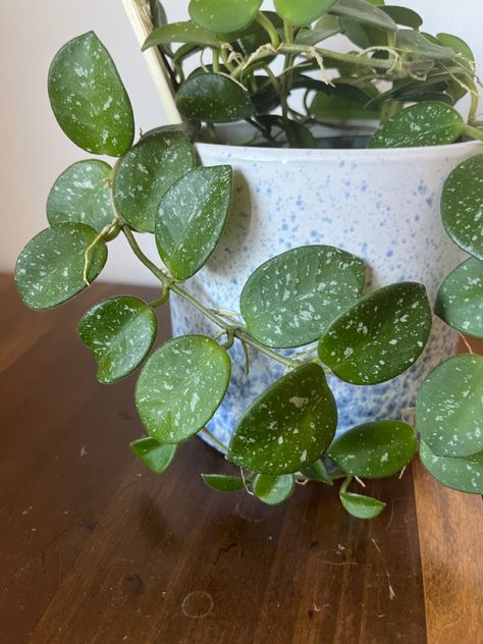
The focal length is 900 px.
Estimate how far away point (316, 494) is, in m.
0.45
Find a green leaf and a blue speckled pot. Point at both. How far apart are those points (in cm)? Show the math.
Green leaf: at (300, 293), depth ≈ 38.0 cm
Blue speckled pot: at (342, 219), depth ≈ 38.5 cm
Offset in the image plane ≈ 3.7 cm
Depth offset = 38.5 - 38.0 = 0.5 cm
Distance = √(offset in the image plane² + depth offset²) = √(3.7² + 0.5²) = 3.7 cm
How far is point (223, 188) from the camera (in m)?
0.38
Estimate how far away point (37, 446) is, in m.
0.48
